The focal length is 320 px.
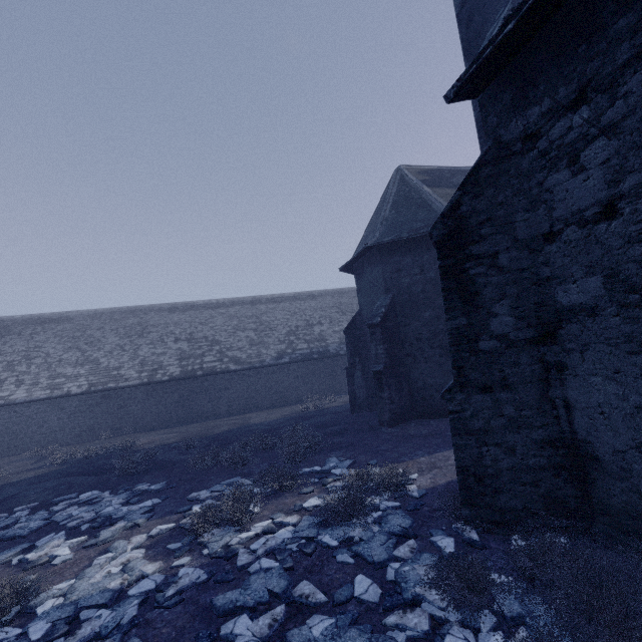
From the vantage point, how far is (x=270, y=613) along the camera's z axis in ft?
13.1

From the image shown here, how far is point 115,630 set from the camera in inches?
163

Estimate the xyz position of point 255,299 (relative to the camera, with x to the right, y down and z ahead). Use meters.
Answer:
(-5.92, -1.94, 28.94)

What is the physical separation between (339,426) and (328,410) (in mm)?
4026

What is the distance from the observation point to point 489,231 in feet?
17.0

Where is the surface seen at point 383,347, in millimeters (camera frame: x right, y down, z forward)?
(2463, 1044, 12609)

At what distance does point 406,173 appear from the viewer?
15.4 metres

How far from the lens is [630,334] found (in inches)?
152

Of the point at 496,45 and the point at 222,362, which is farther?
the point at 222,362

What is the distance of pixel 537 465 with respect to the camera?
191 inches

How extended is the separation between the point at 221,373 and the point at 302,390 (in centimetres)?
568

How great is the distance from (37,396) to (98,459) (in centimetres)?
841

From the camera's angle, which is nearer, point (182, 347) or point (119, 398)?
point (119, 398)

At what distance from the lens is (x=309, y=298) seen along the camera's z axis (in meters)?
29.9

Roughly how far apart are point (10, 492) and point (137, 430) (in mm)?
8779

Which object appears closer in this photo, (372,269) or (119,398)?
(372,269)

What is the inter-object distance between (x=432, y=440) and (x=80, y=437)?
65.4 ft

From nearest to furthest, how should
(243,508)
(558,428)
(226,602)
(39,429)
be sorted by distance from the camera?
1. (226,602)
2. (558,428)
3. (243,508)
4. (39,429)

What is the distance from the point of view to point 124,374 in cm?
2034

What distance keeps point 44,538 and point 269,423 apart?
9866 mm

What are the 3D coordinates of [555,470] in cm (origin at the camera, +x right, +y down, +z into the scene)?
(347, 222, 475)

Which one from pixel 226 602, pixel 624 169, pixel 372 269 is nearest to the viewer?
pixel 624 169

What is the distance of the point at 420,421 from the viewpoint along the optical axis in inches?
488
